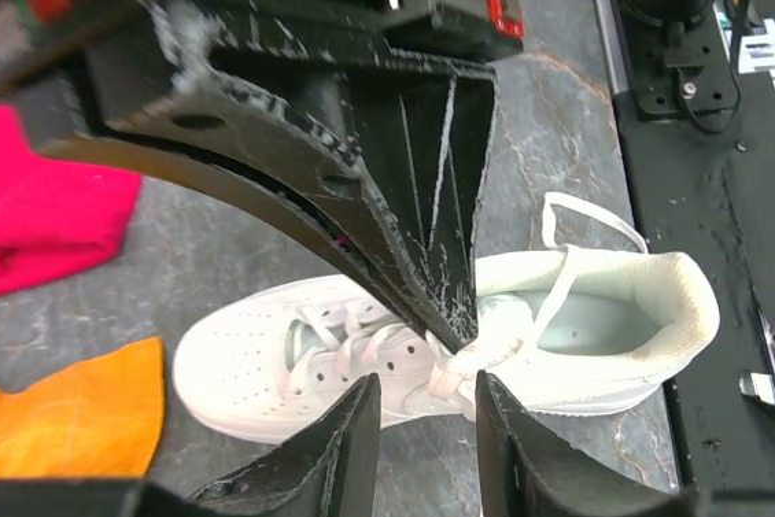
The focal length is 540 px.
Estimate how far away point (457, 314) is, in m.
0.162
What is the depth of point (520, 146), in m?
0.381
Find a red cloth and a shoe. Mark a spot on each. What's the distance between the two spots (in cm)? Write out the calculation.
Red cloth: at (58, 215), depth ~ 35.1 cm
Shoe: at (587, 328), depth ~ 30.5 cm
Gap across the image ~ 34.3 cm
Depth gap = 35.1 - 30.5 = 4.6 cm
Total distance = sqrt(gap across the image**2 + depth gap**2) = sqrt(34.3**2 + 4.6**2) = 34.6 cm
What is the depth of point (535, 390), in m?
0.244
